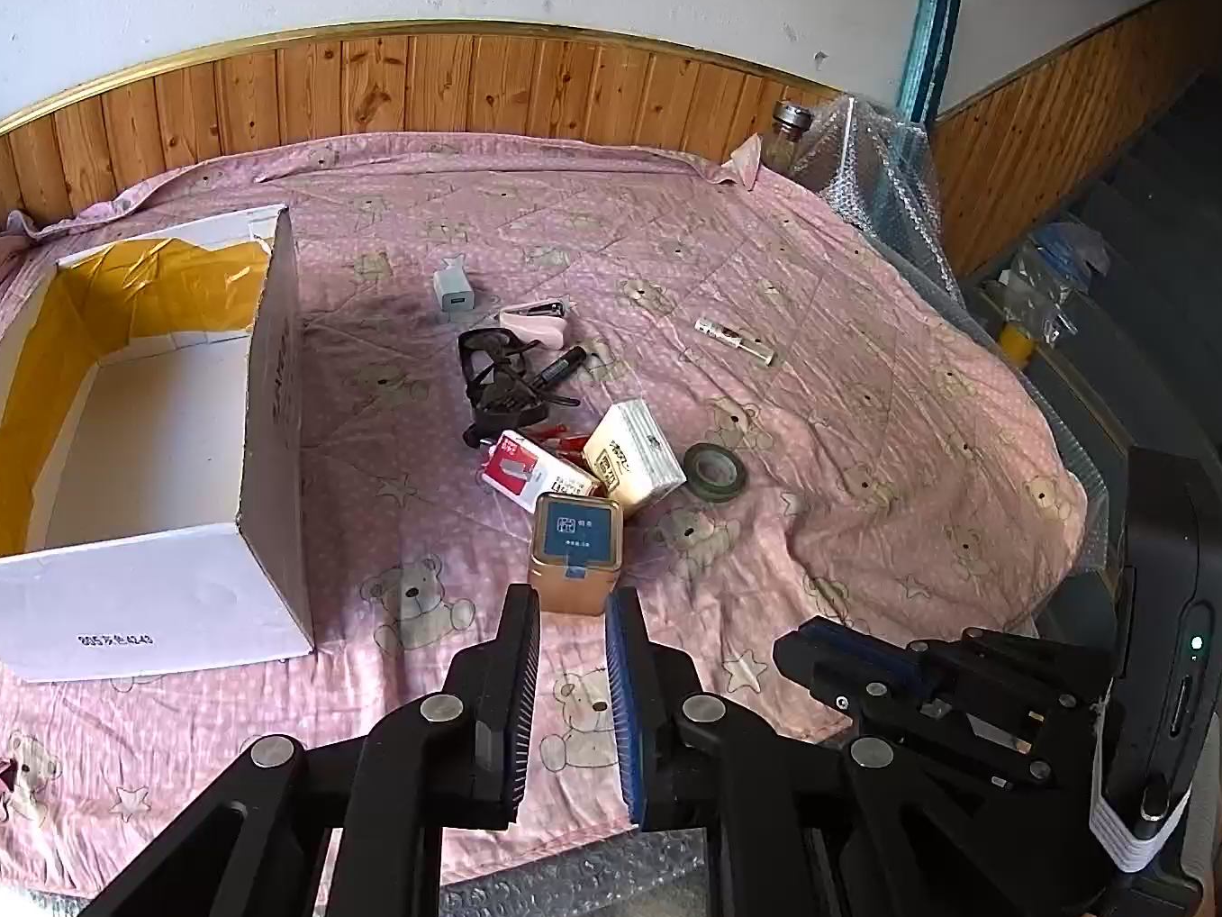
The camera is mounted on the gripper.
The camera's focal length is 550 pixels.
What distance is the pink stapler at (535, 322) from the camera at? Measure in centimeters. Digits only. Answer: 45.5
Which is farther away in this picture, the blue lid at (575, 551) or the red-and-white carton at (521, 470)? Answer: red-and-white carton
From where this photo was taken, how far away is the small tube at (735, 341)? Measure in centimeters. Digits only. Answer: 50.7
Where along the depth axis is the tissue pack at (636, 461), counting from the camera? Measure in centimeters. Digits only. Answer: 29.9
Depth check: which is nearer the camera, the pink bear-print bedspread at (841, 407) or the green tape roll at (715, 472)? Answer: green tape roll
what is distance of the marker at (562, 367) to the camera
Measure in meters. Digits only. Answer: 0.435
